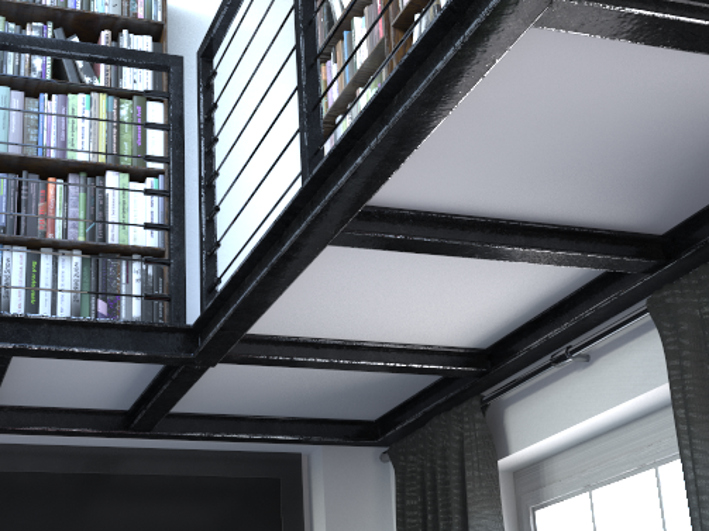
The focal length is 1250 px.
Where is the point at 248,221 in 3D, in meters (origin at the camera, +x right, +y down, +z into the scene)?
(-0.39, -0.16, 4.58)

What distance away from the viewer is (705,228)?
9.07ft

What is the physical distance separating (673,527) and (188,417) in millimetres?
1725

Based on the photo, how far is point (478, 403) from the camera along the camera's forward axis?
362 cm

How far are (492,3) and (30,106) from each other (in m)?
2.66

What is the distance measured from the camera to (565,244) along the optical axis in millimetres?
2797

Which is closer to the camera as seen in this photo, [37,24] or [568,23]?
[568,23]

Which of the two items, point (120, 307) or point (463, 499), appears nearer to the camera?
point (463, 499)

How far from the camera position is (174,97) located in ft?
11.7

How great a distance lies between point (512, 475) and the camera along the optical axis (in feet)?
12.6

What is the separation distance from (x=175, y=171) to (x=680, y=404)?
1.54m

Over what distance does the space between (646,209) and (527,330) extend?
823 mm

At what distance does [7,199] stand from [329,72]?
4.24ft

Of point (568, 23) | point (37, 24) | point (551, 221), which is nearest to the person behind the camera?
point (568, 23)

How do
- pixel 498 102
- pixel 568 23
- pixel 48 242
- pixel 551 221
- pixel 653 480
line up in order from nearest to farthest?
pixel 568 23, pixel 498 102, pixel 551 221, pixel 653 480, pixel 48 242

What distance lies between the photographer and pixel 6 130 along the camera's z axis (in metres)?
4.05

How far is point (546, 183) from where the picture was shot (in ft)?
8.41

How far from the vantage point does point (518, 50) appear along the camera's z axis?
206 cm

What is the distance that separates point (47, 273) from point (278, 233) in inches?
57.9

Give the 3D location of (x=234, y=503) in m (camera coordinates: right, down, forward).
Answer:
(-0.42, 0.83, 4.30)

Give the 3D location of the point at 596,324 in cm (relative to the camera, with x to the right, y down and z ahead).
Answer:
(62, 15, 322)

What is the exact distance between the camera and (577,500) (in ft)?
11.6

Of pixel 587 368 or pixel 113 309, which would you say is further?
pixel 113 309
